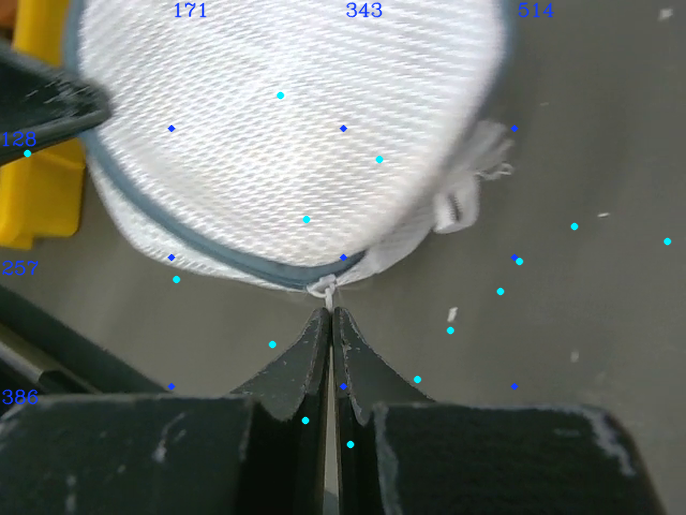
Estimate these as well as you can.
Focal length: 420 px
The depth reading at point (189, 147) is 0.158 m.
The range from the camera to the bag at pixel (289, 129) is 0.152 m.
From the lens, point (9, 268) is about 0.333 m away.
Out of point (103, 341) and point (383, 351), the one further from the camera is point (103, 341).
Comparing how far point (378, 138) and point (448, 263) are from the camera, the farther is point (448, 263).
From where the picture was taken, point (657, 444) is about 0.190 m away.
